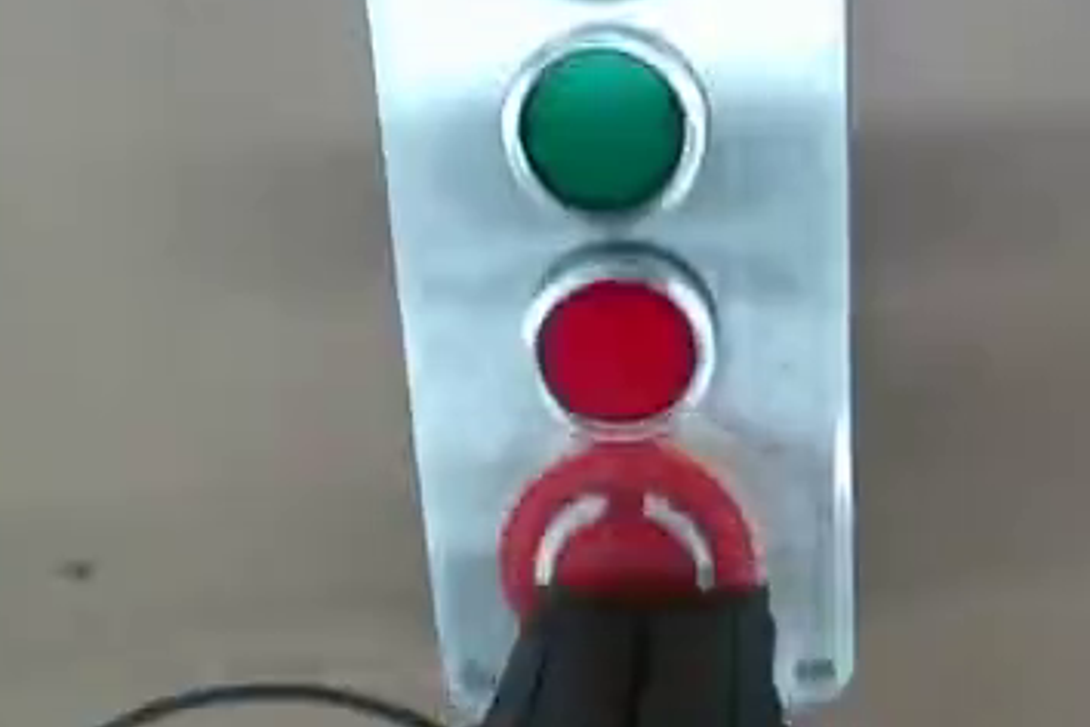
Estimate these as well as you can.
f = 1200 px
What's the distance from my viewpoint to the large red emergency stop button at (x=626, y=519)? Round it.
17cm

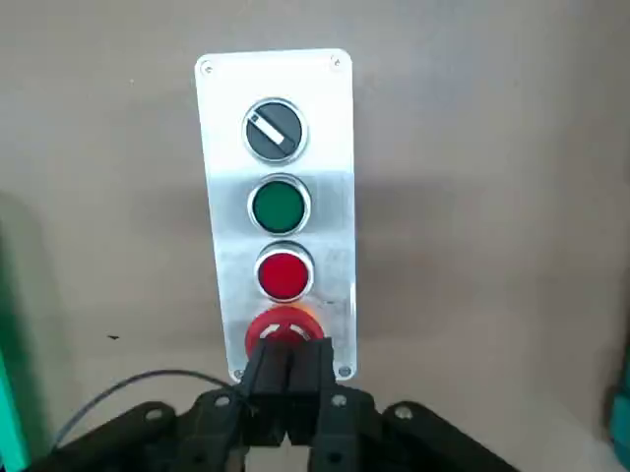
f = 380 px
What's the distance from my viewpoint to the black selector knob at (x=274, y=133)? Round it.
16cm

